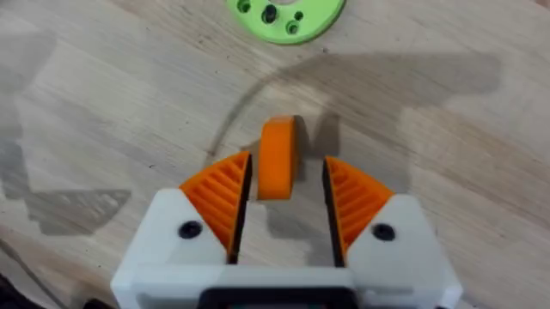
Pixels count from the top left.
1. If I'm looking through this camera, how far away is the spot at column 27, row 160 in inches? Format: JSON
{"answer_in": 11.5}
2. Give me the depth of the spot at column 501, row 279. Give it in inches. Format: JSON
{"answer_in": 10.6}
3. Does the spot at column 244, row 247 fall at a range of less than 30 inches from the camera? Format: JSON
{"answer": true}
4. Depth of the spot at column 324, row 231 from the viewer in inches? Format: JSON
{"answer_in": 10.9}
5. The spot at column 186, row 54 — depth in inches? Format: JSON
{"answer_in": 10.0}
